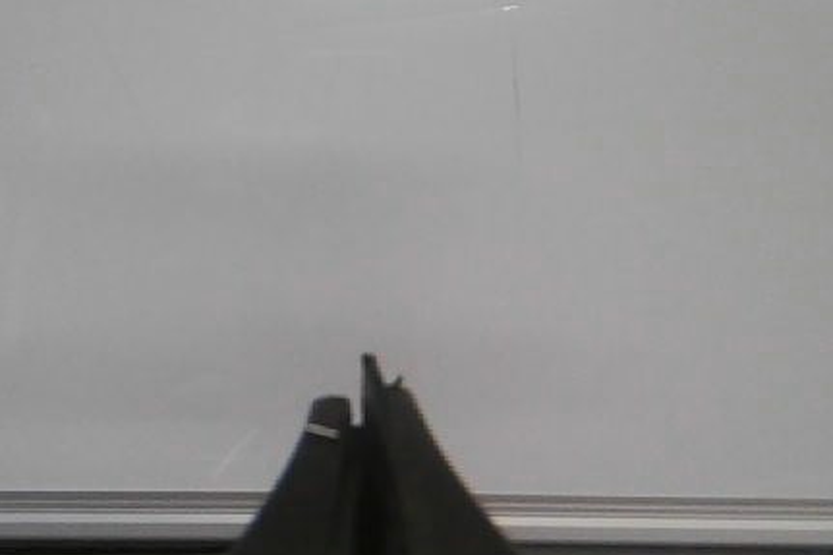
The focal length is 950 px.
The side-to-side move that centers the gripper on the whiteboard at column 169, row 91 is 3in to the left.
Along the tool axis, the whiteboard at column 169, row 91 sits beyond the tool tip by 9in.
